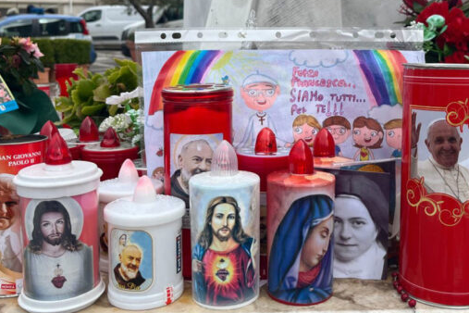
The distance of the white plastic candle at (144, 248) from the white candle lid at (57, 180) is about 103 mm.
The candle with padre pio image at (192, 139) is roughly 66 mm across.
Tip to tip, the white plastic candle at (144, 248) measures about 127 mm.
